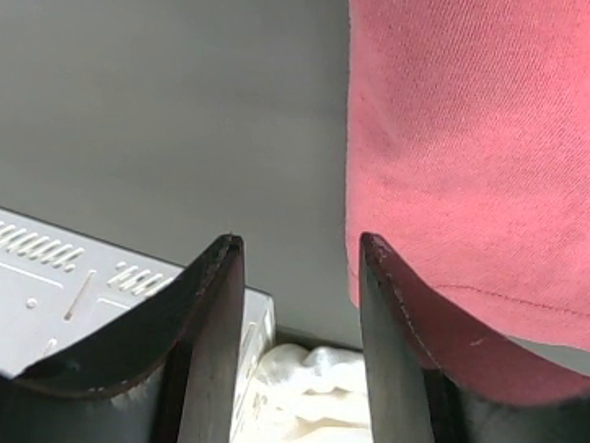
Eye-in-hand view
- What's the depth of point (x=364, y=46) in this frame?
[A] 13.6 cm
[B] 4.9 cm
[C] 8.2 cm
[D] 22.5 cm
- A
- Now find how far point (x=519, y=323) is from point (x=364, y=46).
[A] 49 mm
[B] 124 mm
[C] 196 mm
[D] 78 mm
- B
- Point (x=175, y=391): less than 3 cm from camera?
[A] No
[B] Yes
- A
